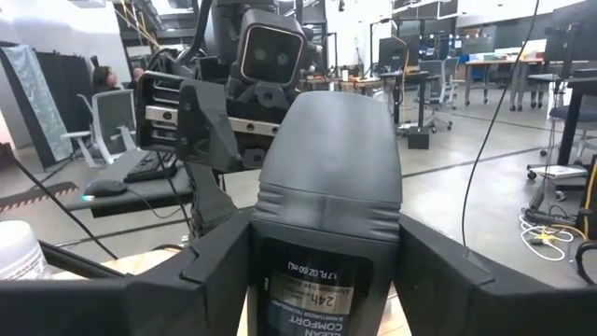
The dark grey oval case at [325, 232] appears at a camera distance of 80 millimeters.
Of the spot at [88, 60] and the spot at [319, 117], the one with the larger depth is the spot at [88, 60].
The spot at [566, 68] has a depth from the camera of 2291 millimeters.
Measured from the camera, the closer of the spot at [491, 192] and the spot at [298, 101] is the spot at [298, 101].
